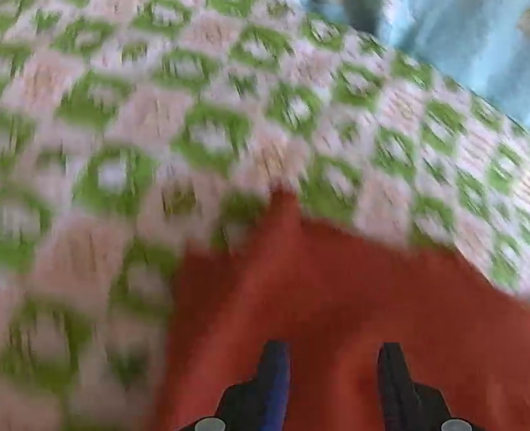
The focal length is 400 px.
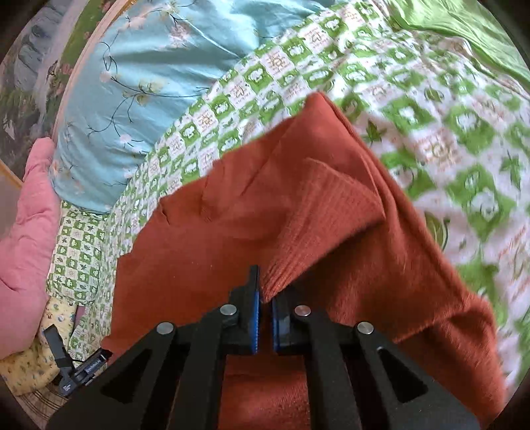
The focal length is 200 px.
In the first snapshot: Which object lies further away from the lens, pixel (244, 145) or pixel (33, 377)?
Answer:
pixel (244, 145)
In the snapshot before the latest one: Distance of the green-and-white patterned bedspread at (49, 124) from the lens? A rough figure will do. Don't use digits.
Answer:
twenty-one centimetres
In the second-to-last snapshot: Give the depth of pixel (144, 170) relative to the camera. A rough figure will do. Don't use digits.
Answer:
twenty-two centimetres
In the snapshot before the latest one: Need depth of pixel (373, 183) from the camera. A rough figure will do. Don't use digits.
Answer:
twenty-six centimetres
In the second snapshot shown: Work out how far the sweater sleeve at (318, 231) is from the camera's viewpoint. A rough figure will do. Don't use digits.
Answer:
eleven centimetres
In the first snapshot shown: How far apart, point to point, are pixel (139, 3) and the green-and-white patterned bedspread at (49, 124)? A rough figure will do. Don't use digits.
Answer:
thirteen centimetres
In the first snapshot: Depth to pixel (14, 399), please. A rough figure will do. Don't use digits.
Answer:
thirteen centimetres
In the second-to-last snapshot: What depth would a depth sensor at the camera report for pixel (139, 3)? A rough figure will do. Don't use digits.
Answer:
twenty-seven centimetres
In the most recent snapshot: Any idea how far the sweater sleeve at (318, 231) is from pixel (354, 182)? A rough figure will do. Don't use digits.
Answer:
four centimetres
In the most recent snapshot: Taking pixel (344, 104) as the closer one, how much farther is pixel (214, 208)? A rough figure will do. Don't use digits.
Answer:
six centimetres
